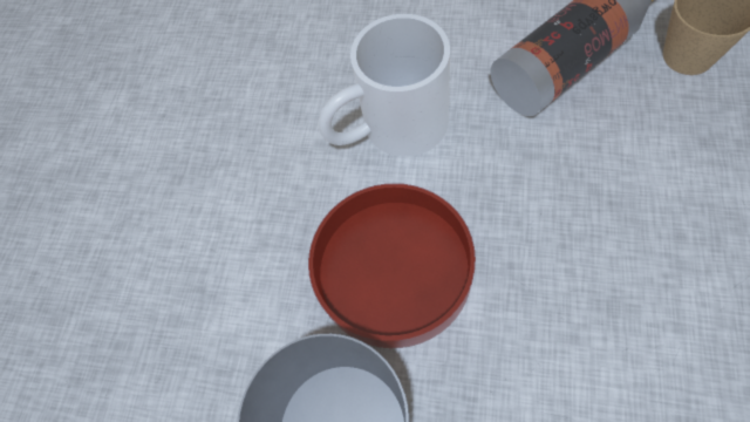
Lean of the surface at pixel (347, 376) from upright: 90 degrees
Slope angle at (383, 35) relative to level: 90 degrees
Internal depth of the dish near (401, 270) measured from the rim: 0.024 m
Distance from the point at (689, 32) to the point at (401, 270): 0.281 m
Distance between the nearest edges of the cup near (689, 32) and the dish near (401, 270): 0.223 m
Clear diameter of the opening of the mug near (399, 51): 0.063 m
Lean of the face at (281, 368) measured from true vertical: 2 degrees
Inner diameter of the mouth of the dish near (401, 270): 0.111 m
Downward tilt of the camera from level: 63 degrees
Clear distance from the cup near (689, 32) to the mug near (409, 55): 0.178 m
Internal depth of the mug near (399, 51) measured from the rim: 0.079 m
